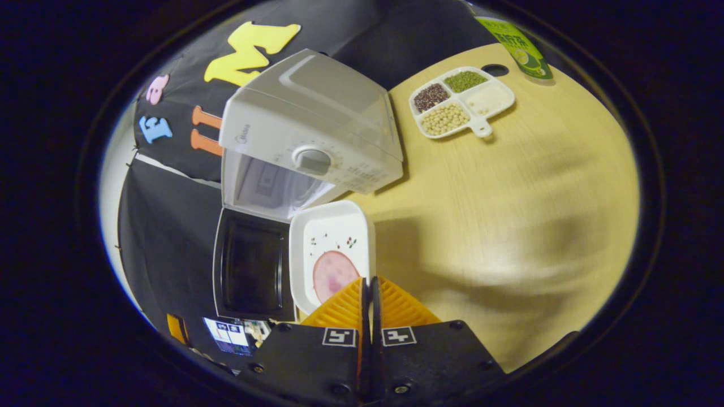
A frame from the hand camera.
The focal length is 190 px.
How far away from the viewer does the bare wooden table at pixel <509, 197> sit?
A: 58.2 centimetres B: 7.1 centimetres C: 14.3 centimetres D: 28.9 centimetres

C

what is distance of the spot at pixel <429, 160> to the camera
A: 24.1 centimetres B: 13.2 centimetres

A

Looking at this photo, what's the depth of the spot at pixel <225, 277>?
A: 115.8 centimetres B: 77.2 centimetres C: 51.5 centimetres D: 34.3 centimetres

D

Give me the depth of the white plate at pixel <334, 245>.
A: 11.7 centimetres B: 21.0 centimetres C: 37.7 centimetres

B

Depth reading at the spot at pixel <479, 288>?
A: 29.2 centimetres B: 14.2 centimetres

B

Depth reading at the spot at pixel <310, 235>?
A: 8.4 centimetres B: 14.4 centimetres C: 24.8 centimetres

C

